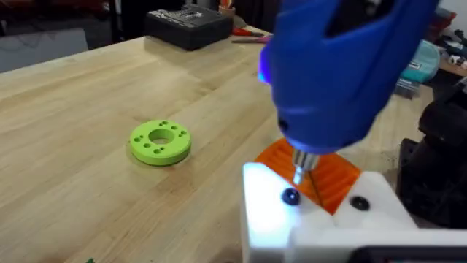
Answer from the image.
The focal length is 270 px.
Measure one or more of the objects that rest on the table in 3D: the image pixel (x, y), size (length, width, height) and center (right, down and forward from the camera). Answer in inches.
- green round disc: [159, 142]; [3.2, 3.1, 0.8]; [-4.3, 0.8, 15.6] in

